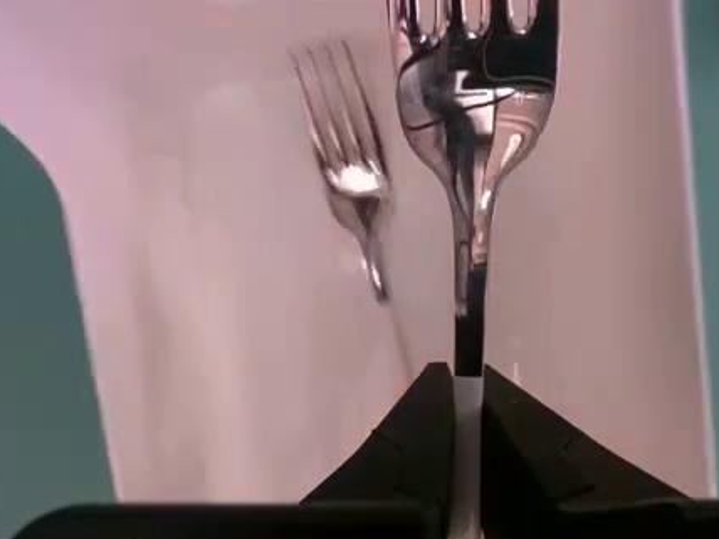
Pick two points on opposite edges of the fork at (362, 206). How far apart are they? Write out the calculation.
Real size ≈ 8.5 cm
Edge pixels: (322, 46), (386, 301)
Size in the image = √((386 − 322)² + (301 − 46)²) = 263 px
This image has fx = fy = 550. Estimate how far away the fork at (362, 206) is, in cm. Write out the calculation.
Depth = focal length × real size / size in the image = 550 × 8.5 / 263 = 17.8 cm
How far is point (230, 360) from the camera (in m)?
0.19
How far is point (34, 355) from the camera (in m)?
0.19
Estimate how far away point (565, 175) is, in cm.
17.5
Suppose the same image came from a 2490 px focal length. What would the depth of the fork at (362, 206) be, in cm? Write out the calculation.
Depth = focal length × real size / size in the image = 2490 × 8.5 / 263 = 80.5 cm
